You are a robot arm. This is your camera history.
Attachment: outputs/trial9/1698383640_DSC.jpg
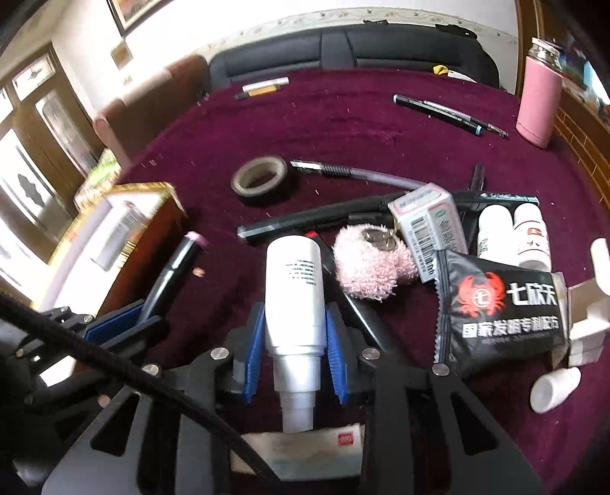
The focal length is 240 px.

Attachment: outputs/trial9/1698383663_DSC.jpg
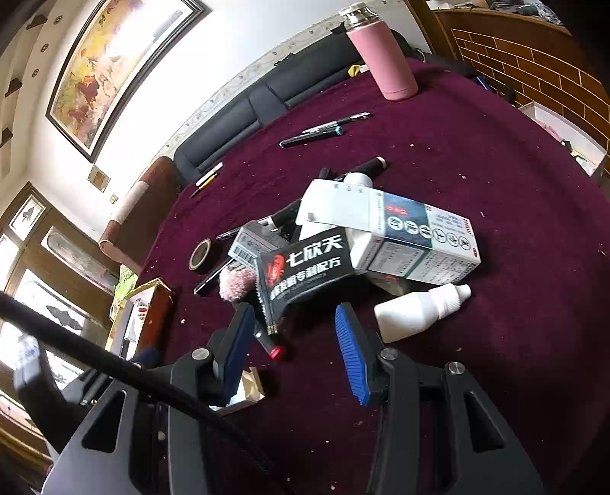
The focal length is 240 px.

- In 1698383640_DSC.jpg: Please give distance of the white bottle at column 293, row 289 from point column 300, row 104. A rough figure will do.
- Around 359 millimeters, point to point.
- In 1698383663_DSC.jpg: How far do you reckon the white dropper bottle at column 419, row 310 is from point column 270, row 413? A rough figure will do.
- roughly 136 millimeters
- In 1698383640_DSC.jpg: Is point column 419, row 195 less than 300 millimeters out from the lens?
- yes
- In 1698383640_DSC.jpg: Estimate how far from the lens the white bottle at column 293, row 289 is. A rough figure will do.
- The white bottle at column 293, row 289 sits about 106 millimeters away.
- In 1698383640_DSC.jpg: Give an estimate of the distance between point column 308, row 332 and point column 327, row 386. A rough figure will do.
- Estimated: 47 millimeters.
